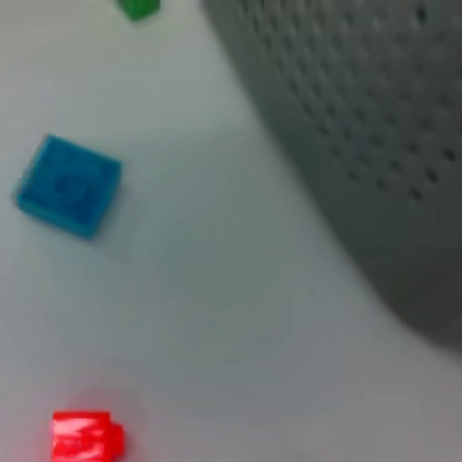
Is the red block @ (86, 444) farther from the camera than the blue block @ (70, 184), or is it the other way around? Reply in plain English.
=> Of the red block @ (86, 444) and the blue block @ (70, 184), the more remote from the camera is the blue block.
Let's figure out how wide the blue block @ (70, 184) is. [cm] Reply in plain English.
=> A gripper closing on the blue block @ (70, 184) needs an opening of about 3.3 cm.
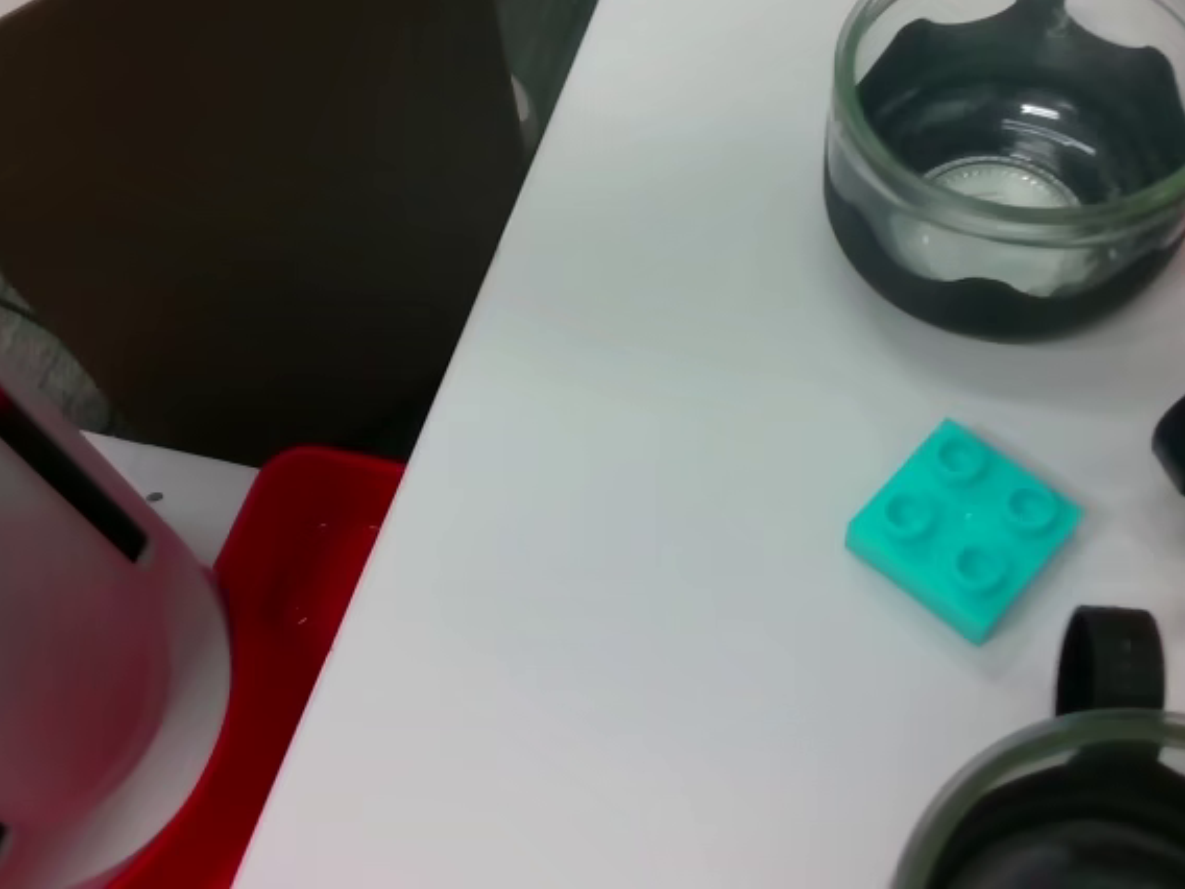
Is the teal block farther from the camera than the dark panel, or is it the other way around? Reply in plain English.
=> Of the teal block and the dark panel, the more remote from the camera is the dark panel.
Let's figure out how wide the teal block is. [cm] Reply in plain English.
=> A gripper closing on the teal block needs an opening of about 3.0 cm.
